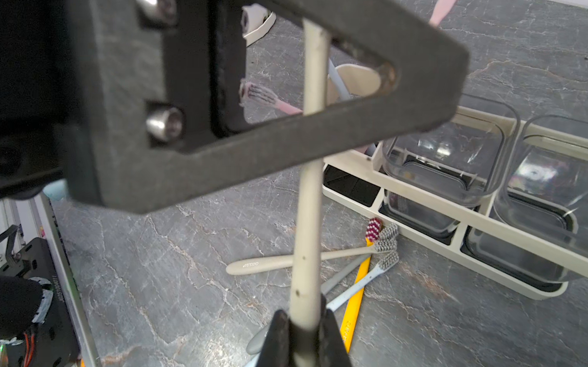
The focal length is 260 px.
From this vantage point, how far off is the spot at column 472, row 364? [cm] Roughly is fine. 21
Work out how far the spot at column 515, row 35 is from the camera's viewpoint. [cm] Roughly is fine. 34
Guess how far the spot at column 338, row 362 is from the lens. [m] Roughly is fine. 0.07
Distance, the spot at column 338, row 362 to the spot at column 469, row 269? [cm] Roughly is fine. 23
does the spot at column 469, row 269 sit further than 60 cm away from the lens No.
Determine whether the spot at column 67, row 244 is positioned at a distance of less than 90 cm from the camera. Yes.
